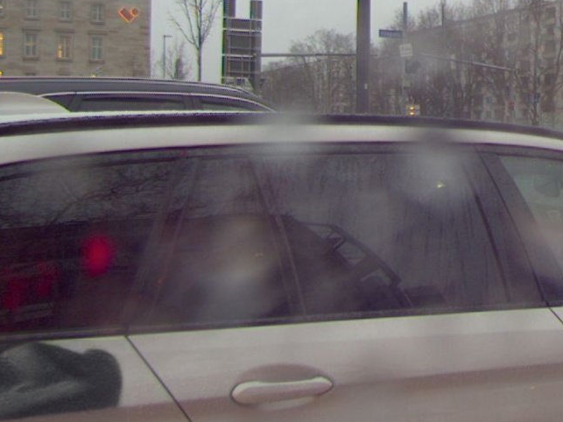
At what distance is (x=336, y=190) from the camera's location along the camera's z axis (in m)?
2.29

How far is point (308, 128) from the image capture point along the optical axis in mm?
2212

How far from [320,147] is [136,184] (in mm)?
476

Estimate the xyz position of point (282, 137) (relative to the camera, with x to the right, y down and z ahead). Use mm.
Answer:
(5, -175, 2169)

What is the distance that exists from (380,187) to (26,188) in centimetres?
84

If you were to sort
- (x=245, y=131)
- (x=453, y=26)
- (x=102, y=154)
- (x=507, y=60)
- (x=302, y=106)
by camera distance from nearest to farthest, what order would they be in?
1. (x=102, y=154)
2. (x=245, y=131)
3. (x=302, y=106)
4. (x=453, y=26)
5. (x=507, y=60)

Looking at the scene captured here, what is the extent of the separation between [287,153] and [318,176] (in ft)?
0.40

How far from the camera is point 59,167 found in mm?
2037

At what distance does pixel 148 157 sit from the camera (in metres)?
2.07

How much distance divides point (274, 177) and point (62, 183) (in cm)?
48

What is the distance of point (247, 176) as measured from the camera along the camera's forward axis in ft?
7.05

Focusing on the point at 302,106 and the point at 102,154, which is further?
the point at 302,106

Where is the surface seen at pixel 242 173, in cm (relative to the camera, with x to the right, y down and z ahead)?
(-9, -9, 215)

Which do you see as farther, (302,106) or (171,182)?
(302,106)

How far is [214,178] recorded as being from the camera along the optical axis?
7.13 feet

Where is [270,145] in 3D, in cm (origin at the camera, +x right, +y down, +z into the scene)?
(-3, -15, 217)

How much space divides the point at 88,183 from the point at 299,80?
0.56 metres

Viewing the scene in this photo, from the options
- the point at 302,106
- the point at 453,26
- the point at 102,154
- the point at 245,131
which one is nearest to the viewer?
the point at 102,154

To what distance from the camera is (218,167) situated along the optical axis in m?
2.14

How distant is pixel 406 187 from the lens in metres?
2.29

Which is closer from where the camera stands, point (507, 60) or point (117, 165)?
point (117, 165)

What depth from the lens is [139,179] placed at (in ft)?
6.84

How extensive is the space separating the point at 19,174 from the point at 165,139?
0.31 meters
